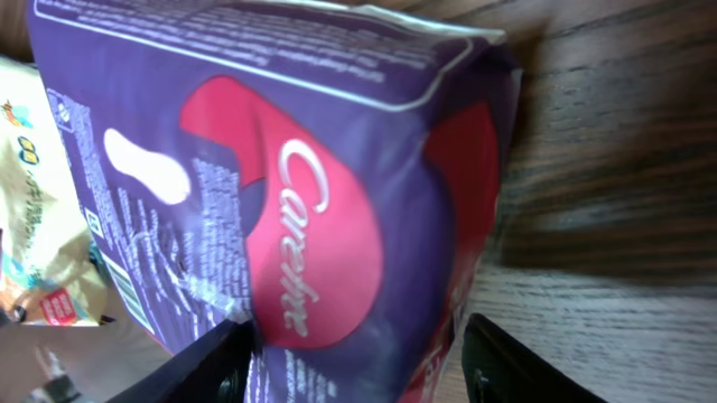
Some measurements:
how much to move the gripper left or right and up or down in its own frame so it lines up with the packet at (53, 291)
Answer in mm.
Left by 228 mm, down by 104 mm.
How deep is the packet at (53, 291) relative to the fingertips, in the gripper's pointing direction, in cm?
~14.4 cm.
